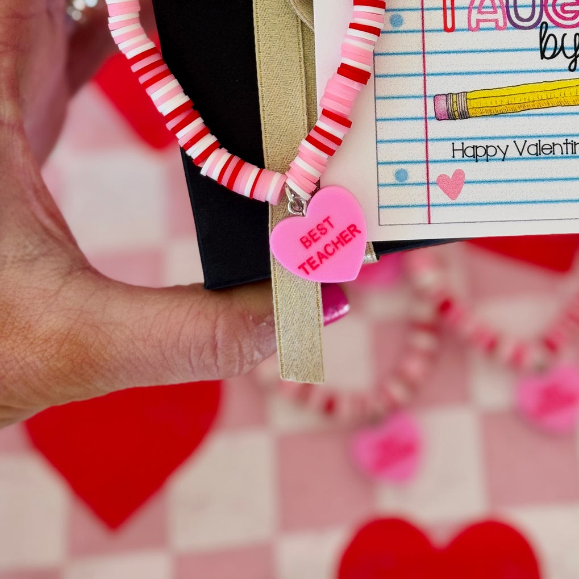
The beaded bracelet located at (150, 54) — depth? No need to be exact.
0.22 meters
How long would a straight line from the white card located at (557, 36) to the tan ribbon bow located at (278, 24) be? No need to be exact.
0.05 meters
